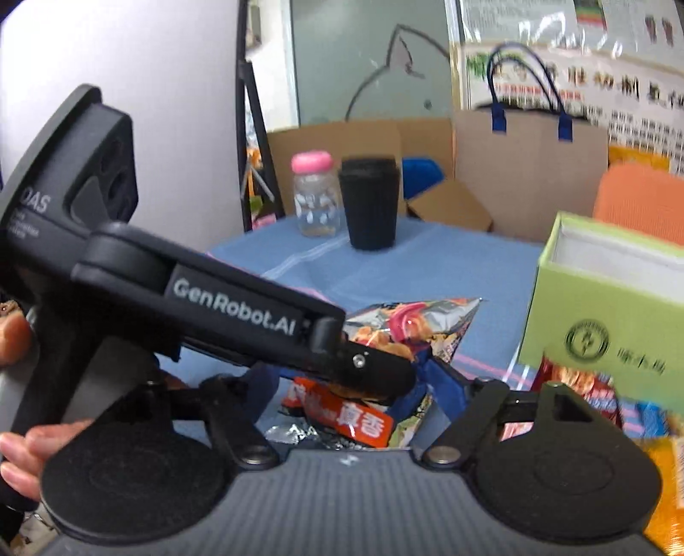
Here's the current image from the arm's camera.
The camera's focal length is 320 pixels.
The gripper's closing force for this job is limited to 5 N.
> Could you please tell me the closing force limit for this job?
5 N
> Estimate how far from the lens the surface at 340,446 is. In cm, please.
14.3 centimeters
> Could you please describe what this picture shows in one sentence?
A black hand-held gripper is at a shiny, colourful snack packet over a table with a blue cloth, with a green box, a black cup, a pink-lidded jar and a paper bag around it.
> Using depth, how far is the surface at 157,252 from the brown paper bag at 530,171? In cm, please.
83.5 centimeters
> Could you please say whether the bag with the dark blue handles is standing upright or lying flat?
Standing upright
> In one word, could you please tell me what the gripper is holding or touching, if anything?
Packet
